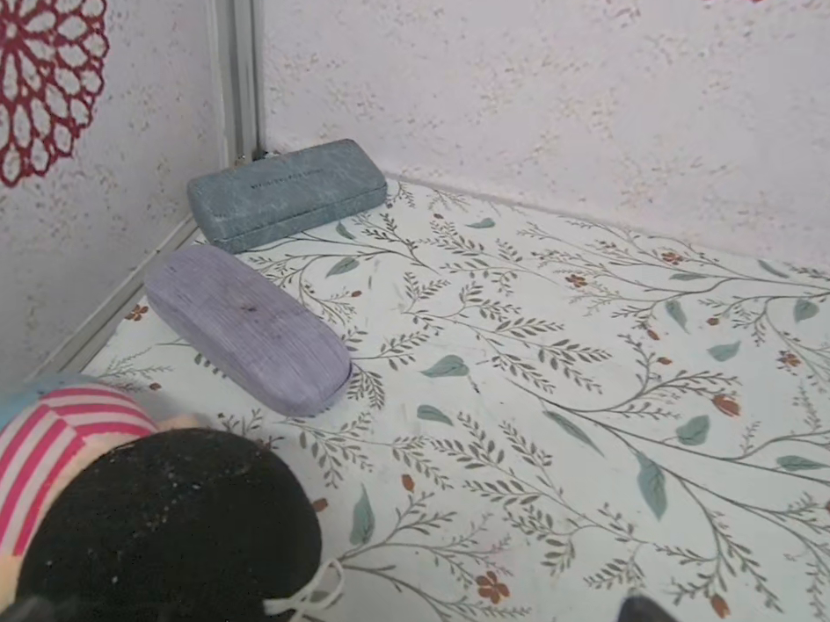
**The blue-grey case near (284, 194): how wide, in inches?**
Just about 2.8 inches.

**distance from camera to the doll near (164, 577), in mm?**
The depth is 185 millimeters.

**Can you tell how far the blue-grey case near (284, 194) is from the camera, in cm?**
Looks like 47.3 centimeters.

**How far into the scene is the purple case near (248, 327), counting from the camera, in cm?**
I'd estimate 35.8 centimeters.

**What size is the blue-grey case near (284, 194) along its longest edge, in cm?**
Estimated 15.9 centimeters.

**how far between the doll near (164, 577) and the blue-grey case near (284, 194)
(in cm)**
Looks like 32.9 centimeters.

